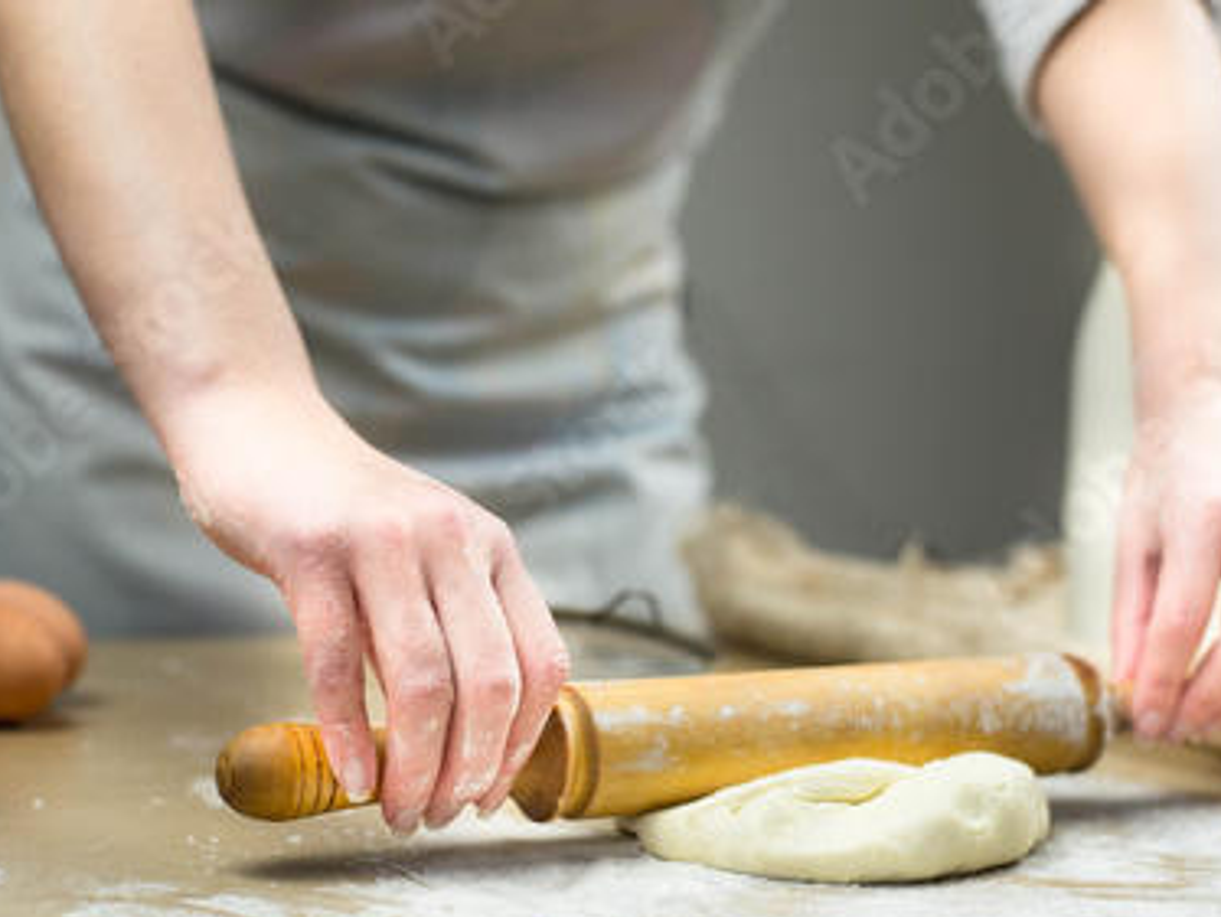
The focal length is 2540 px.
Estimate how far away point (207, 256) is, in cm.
84.0
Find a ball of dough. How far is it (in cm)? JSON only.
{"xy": [860, 820], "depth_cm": 82.4}
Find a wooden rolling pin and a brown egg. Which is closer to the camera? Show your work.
Wooden rolling pin: pixel (732, 735), depth ≈ 85.8 cm
Brown egg: pixel (11, 651), depth ≈ 98.9 cm
Comparison: 85.8 < 98.9
Closer to the camera: wooden rolling pin
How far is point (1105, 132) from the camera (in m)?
1.116
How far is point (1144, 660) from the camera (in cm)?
96.0
